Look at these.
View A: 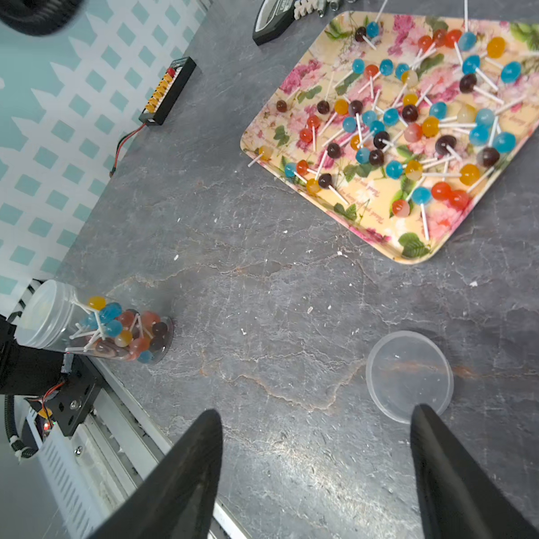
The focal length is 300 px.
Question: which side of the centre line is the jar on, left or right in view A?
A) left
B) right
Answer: A

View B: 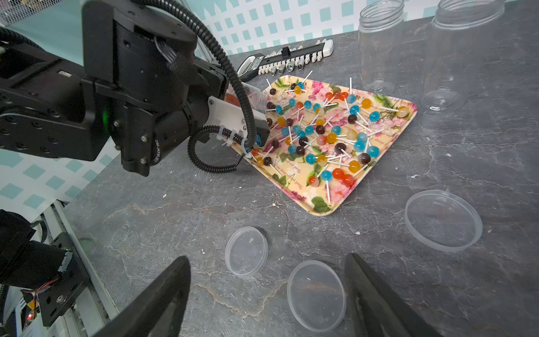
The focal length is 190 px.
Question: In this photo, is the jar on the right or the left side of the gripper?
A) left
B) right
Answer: B

